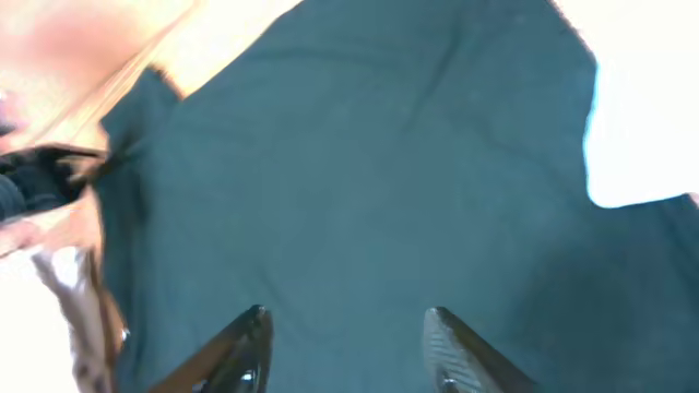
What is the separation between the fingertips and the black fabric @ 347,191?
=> 25.1 cm away.
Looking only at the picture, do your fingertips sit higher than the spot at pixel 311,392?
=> Yes.
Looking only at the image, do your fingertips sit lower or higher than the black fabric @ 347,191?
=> In the image, the fingertips appear lower than the black fabric @ 347,191.
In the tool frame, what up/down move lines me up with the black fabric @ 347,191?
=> It's 6.8 cm down.
